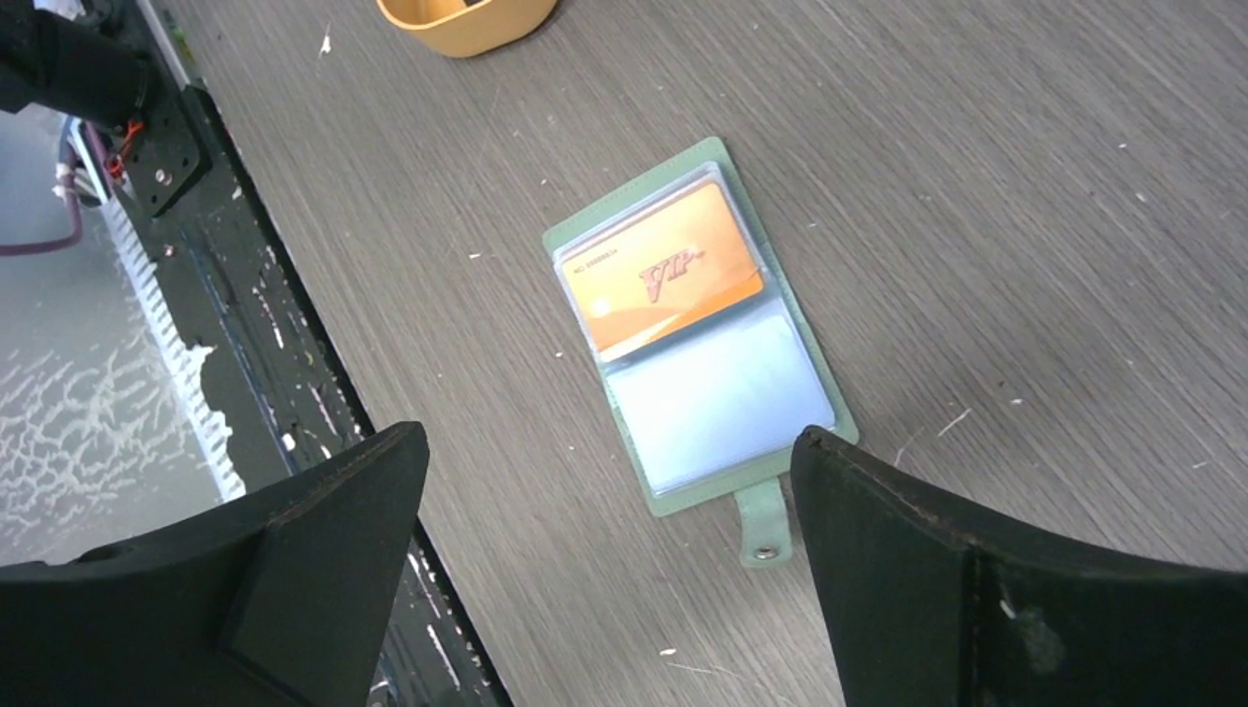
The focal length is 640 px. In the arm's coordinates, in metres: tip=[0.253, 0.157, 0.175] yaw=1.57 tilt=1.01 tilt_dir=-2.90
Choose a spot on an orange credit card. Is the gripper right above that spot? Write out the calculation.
Orange credit card: at (664, 273)
Spot straight below the gripper: (728, 428)
Error right in the image: about -0.026 m
Error up in the image: about 0.073 m
Image right, in the arm's axes = (cos(yaw), sin(yaw)) = (cos(1.57), sin(1.57)) = (0.001, 1.000)
Image up, in the arm's axes = (-sin(yaw), cos(yaw)) = (-1.000, 0.001)
Move = error right * image right + error up * image up = -0.026 * (0.001, 1.000) + 0.073 * (-1.000, 0.001) = (-0.073, -0.026) m
New position = tip + move = (0.253, 0.157) + (-0.073, -0.026) = (0.180, 0.131) m
Distance to move = sqrt((-0.073)^2 + (-0.026)^2) = 0.077 m
Lined up (within 0.02 m)? 0.077 >= 0.02, so no
